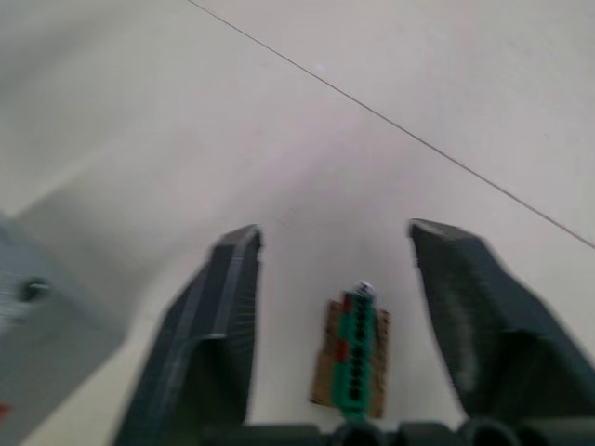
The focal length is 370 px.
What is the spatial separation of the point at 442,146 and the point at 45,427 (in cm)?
23.1

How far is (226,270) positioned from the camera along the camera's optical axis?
0.074m

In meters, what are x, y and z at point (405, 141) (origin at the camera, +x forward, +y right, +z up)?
(0.217, 0.066, 0.044)

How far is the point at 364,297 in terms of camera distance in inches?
6.16

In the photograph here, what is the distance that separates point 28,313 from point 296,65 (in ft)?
0.737

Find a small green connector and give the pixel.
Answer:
(353, 359)

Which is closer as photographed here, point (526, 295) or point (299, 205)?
point (526, 295)

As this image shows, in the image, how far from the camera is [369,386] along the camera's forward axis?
137mm

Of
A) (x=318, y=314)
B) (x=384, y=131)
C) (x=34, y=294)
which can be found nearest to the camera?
(x=34, y=294)

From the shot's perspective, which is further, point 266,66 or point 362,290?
point 266,66

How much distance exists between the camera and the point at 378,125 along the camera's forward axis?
22.4cm

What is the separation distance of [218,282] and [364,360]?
0.304 ft

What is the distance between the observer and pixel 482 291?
0.066 meters

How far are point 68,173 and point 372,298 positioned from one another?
174mm

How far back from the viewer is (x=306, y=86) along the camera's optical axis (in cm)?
24.6

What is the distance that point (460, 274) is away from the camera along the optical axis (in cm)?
7.3

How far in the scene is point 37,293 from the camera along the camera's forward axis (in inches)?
4.14

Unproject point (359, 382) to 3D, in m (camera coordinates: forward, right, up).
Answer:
(0.137, 0.024, -0.063)
